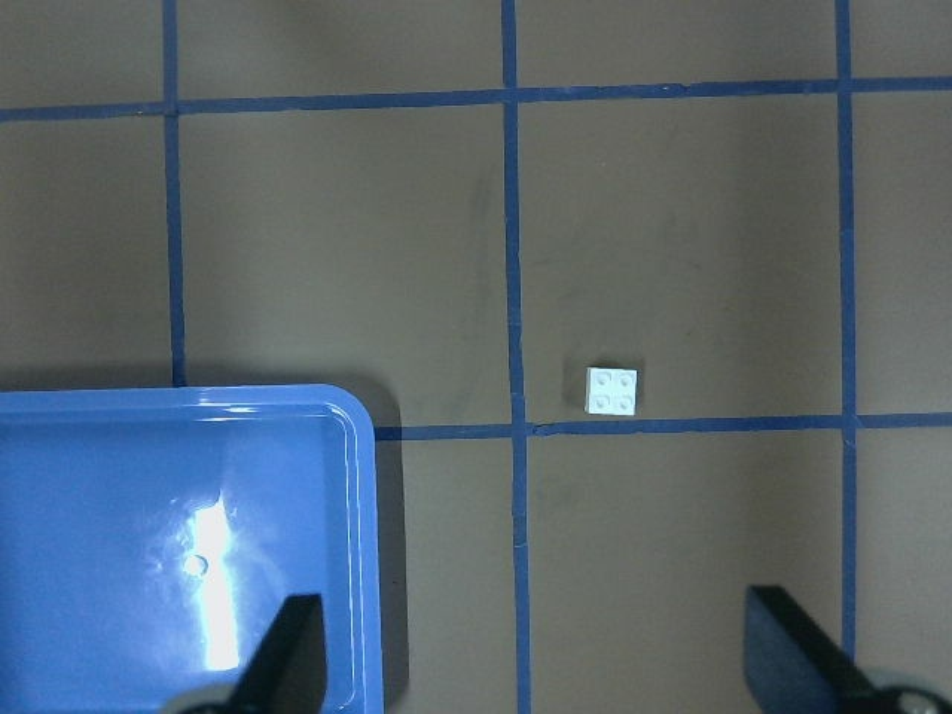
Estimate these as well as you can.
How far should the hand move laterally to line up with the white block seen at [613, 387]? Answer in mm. 80 mm to the right
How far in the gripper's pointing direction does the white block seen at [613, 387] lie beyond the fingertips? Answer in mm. 320 mm
